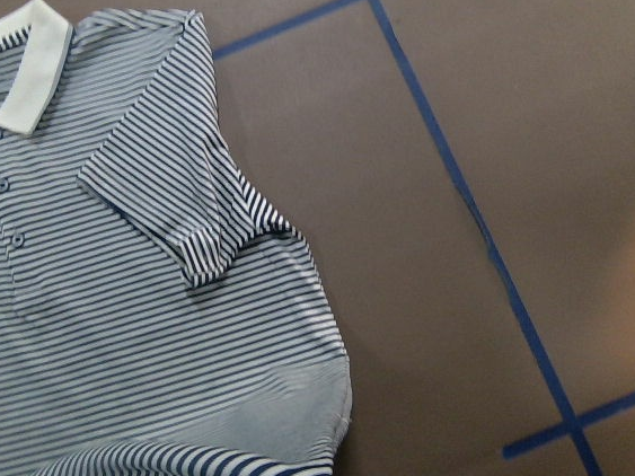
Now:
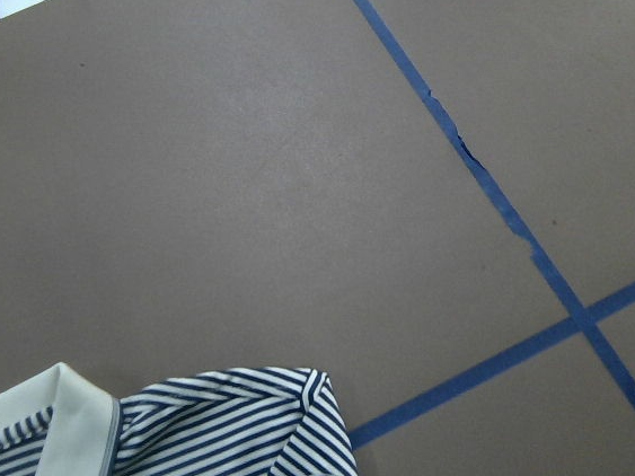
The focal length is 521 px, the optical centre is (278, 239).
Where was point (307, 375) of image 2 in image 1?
[188, 11]
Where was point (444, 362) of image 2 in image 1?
[279, 13]
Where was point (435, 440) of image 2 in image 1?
[265, 55]
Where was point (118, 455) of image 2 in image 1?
[71, 51]
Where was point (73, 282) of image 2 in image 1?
out of view
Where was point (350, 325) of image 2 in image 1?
out of view
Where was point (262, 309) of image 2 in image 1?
out of view
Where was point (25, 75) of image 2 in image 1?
out of view
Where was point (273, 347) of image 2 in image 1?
[172, 0]
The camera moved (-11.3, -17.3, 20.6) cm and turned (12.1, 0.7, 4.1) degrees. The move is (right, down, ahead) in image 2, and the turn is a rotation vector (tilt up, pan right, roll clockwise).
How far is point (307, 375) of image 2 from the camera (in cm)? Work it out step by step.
In image 1: (188, 11)
Lens distortion: small
With the camera's turn undone = (188, 11) rotated by (-12.1, -0.7, -4.1) degrees = (176, 139)
Shift in y = 139 - 375 = -236 px
Pixels from centre = 139 - 239 = -100 px
Depth = (focal length * move down - pixels from centre * move ahead) / shift = (521 * (-17.3) - (-100) * 20.6) / (-236) = (-9013.3 - (-2060)) / (-236) = -6953.3 / (-236) = 29.5 cm
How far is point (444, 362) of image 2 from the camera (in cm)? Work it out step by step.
In image 1: (279, 13)
Lens distortion: small
With the camera's turn undone = (279, 13) rotated by (-12.1, -0.7, -4.1) degrees = (261, 135)
Shift in y = 135 - 362 = -227 px
Pixels from centre = 135 - 239 = -104 px
Depth = (focal length * move down - pixels from centre * move ahead) / shift = (521 * (-17.3) - (-104) * 20.6) / (-227) = (-9013.3 - (-2142.4)) / (-227) = -6870.9 / (-227) = 30.3 cm
